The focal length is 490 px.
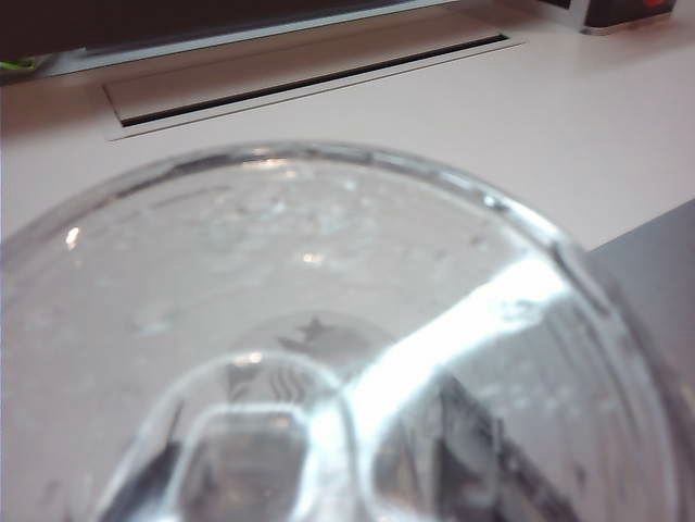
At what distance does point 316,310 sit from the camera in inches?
9.69

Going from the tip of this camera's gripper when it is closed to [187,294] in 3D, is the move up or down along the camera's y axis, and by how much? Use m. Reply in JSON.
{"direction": "up", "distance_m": 0.022}

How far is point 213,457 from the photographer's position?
0.187 meters

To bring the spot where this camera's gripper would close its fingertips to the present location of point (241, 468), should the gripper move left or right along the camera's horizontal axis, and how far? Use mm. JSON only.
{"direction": "left", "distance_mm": 34}

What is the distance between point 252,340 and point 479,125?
232 mm

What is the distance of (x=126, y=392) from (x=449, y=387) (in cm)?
13.6

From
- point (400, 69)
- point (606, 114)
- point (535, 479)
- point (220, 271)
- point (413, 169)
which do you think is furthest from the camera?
point (400, 69)

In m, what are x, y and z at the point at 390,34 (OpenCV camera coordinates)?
(0.035, -0.235, 0.510)

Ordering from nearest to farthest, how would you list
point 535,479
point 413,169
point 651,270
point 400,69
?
point 535,479, point 651,270, point 413,169, point 400,69

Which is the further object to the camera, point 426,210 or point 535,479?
point 426,210

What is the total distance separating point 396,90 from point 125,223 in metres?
0.236

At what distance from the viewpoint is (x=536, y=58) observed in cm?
45.6

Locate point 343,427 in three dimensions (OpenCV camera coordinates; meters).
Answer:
(-0.005, 0.065, 0.195)

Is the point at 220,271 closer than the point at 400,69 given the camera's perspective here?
Yes

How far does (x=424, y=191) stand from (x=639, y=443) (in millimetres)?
191

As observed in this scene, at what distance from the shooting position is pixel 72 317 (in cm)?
23.6

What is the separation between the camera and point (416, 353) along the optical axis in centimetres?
22.4

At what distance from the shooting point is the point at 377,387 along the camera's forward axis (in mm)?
210

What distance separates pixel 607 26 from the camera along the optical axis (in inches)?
19.62

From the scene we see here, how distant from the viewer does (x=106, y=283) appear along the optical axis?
25.4 centimetres

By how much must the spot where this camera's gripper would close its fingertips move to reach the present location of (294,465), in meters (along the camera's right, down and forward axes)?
(-0.014, 0.038, 0.089)

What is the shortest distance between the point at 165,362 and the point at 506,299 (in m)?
0.165

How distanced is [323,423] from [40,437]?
0.107 m

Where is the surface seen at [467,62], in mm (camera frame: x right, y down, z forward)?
(101, -182, 451)

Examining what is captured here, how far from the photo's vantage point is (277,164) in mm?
344

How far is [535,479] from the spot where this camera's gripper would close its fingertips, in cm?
12.0

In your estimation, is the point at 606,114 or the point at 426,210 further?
the point at 606,114
